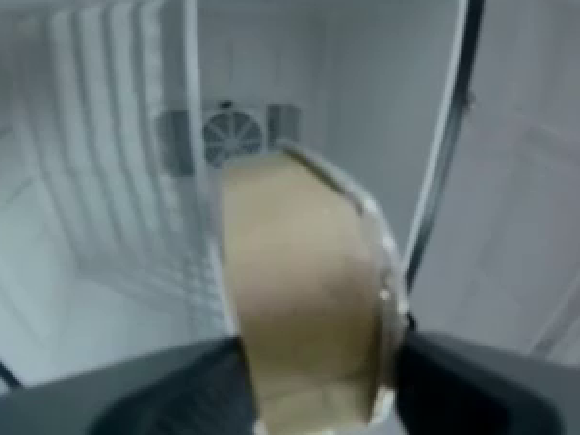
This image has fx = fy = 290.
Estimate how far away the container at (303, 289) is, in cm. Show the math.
True size ≈ 5.1 cm
Opposite edges: (231, 308), (402, 270)
Size in the image = √((402 − 231)² + (308 − 270)²) = 175 px
Depth = focal length × true size ÷ size in the image = 290 × 5.1 ÷ 175 = 8.5 cm
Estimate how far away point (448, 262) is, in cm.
310.0
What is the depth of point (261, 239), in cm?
8.3
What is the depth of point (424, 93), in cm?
23.9
